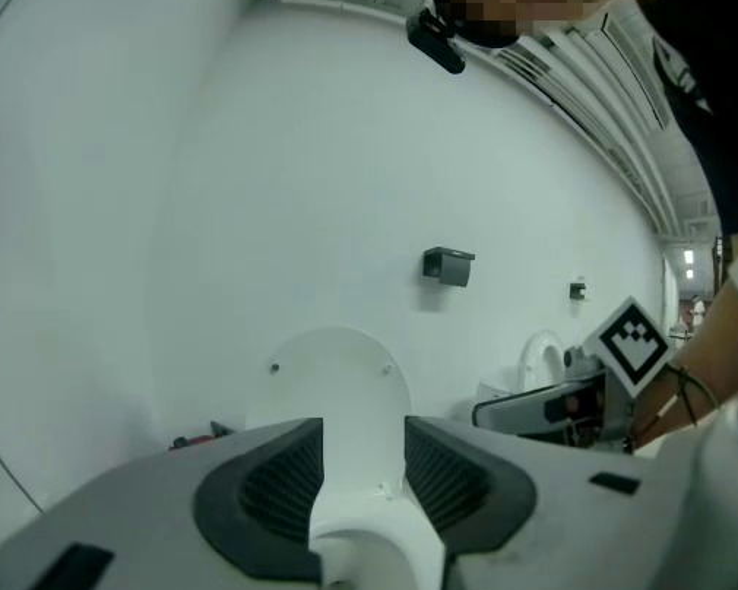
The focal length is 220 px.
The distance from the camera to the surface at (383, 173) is 81.3 centimeters.
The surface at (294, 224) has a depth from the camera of 74.1 centimeters.
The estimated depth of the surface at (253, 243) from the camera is 70.7 centimeters.
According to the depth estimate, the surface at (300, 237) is 74.8 centimeters from the camera.
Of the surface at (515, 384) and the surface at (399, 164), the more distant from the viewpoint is the surface at (399, 164).
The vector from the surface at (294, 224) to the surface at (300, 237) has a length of 5.2 centimeters.
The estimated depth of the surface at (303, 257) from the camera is 75.5 centimeters.
